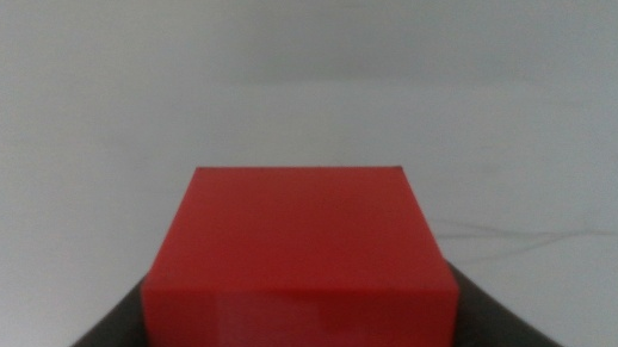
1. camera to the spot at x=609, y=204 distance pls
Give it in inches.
8.1 inches.
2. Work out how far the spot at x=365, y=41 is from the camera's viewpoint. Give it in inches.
7.2 inches.
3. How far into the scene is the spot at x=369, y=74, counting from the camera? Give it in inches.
7.3 inches.
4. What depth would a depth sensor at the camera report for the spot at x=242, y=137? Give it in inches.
7.4 inches.
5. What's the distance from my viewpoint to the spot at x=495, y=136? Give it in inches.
7.7 inches.
